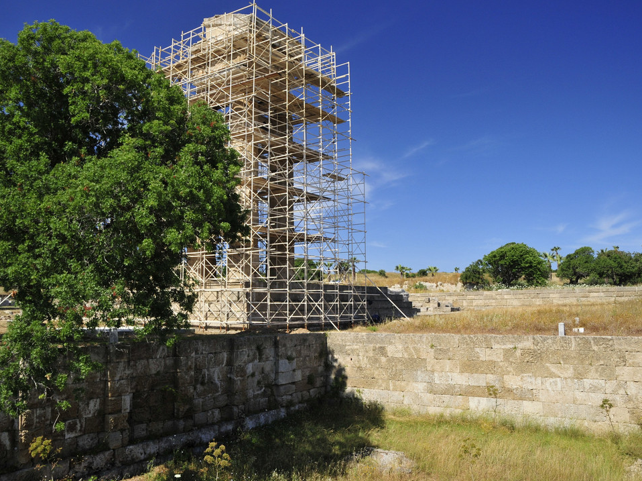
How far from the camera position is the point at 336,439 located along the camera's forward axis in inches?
399

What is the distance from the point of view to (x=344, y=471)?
27.5ft

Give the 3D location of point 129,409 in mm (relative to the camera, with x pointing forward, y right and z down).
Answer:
(8478, -3484, 3058)

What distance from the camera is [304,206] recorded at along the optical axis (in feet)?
60.0

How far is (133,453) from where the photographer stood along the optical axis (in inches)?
329

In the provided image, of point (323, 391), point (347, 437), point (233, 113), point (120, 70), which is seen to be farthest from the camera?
point (233, 113)

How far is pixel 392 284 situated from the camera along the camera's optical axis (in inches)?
1716

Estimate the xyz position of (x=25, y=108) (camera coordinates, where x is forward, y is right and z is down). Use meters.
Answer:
(7.86, -5.08, -2.27)

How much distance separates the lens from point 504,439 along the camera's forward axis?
31.3 feet

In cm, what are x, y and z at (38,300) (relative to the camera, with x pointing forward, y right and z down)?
(661, -404, 85)

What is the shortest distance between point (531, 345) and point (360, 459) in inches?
186

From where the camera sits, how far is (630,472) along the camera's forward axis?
7.92 m

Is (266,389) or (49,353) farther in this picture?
(266,389)

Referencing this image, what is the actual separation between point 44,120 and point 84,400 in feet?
15.9

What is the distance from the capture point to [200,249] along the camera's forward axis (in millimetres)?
7947

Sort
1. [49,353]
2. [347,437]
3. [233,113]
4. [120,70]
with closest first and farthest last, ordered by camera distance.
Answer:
[49,353], [120,70], [347,437], [233,113]

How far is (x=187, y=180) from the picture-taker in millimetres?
7399

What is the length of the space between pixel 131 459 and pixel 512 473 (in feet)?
21.6

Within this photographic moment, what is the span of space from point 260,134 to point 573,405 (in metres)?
13.6

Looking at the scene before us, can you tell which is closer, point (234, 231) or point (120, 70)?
point (120, 70)

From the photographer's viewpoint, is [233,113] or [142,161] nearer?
[142,161]

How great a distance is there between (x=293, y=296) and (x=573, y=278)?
164ft

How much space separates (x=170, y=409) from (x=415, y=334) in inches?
239
